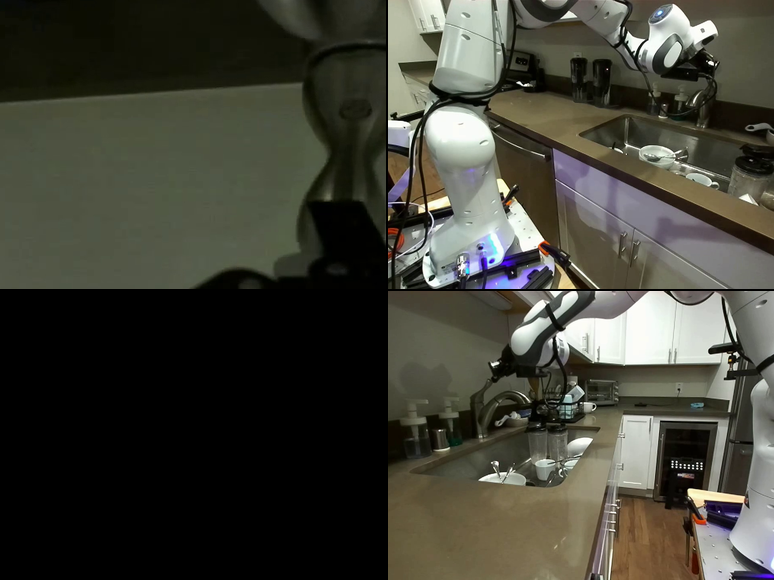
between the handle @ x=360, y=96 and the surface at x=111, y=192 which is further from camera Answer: That would be the surface at x=111, y=192.
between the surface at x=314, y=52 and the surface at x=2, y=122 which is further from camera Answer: That would be the surface at x=2, y=122.
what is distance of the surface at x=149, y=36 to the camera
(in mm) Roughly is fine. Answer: The depth is 398 mm.
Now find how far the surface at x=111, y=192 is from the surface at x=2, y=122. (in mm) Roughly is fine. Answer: They're about 100 mm apart.
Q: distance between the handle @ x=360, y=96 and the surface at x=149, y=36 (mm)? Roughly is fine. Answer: approx 190 mm
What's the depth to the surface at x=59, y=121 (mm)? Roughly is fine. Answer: It's about 424 mm away.
